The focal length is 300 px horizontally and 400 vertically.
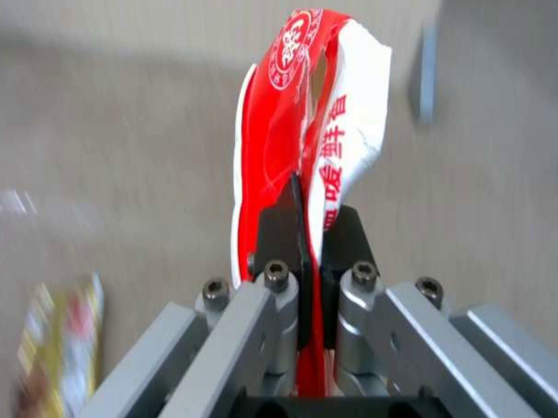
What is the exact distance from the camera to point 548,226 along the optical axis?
20.56 inches

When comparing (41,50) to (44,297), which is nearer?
(44,297)

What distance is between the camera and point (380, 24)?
2.196 ft

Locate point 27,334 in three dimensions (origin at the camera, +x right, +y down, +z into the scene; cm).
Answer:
(-30.6, 11.5, 36.2)

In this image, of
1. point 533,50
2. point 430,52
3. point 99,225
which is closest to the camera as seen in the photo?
point 99,225

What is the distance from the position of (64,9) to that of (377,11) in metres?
0.732

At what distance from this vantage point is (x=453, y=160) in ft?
2.034

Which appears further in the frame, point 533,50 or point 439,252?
point 533,50

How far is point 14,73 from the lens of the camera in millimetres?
710

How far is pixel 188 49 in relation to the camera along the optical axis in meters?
0.735

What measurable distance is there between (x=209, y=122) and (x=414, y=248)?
0.447 m

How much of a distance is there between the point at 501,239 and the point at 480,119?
328 mm

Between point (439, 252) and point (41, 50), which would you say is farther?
point (41, 50)

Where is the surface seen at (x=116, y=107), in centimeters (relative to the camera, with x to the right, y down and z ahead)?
(-35.8, -16.8, 65.6)

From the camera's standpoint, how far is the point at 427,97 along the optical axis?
0.649 m

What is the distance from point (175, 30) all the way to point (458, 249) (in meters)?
0.696

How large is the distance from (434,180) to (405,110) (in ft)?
0.677

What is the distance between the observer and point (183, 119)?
64.5cm

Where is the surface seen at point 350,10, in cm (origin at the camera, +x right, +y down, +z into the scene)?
(15.8, -32.7, 64.9)

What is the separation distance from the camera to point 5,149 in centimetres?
55.3

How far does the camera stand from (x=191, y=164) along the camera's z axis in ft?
1.849

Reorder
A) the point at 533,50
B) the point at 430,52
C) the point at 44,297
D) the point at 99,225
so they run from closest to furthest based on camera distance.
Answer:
the point at 44,297 → the point at 99,225 → the point at 430,52 → the point at 533,50

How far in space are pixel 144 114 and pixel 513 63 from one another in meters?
1.124
